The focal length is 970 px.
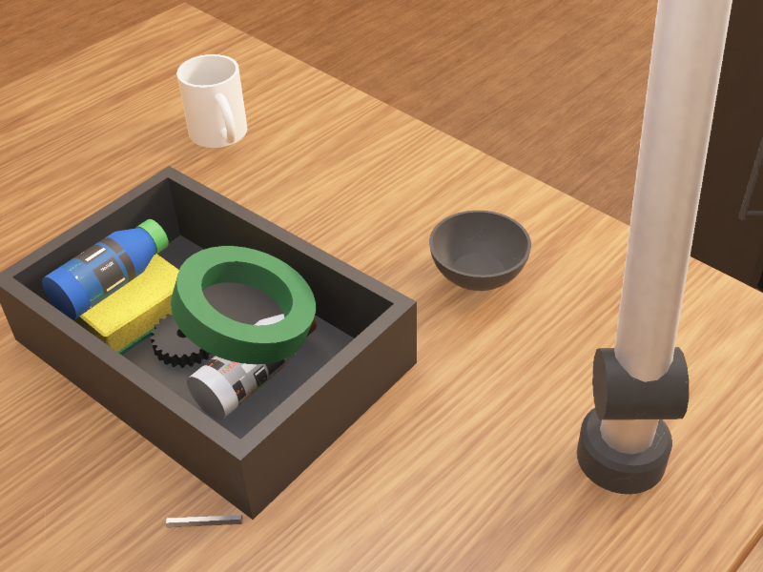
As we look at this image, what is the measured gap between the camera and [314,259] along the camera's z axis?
2.717ft

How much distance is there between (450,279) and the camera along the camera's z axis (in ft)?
2.89

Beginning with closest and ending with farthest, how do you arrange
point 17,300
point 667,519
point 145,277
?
point 667,519
point 17,300
point 145,277

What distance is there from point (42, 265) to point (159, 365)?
13.4cm

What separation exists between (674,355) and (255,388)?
33.1 cm

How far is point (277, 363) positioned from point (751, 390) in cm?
39.5

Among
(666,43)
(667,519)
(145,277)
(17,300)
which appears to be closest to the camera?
(666,43)

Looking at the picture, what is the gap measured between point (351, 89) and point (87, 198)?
1.108 ft

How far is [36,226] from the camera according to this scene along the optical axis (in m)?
0.98

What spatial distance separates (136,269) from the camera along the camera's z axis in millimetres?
851

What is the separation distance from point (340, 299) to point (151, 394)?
19.0 cm

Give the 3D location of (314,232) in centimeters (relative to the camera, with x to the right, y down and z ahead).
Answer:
(-6.7, -5.4, 96.8)

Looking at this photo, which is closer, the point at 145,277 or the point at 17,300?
the point at 17,300

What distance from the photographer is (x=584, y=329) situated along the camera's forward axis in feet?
2.83

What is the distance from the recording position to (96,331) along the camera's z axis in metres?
0.83

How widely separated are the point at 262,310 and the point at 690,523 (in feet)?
1.33

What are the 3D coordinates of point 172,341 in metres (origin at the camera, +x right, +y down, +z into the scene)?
(-0.181, 0.048, 0.842)

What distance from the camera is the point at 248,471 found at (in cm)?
69.3

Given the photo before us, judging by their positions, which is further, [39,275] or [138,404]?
[39,275]

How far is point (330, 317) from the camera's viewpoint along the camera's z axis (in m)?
0.86

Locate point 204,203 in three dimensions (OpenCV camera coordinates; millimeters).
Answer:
(-164, -76, 897)

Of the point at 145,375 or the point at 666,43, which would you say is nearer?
the point at 666,43

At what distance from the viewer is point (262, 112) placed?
3.686 ft
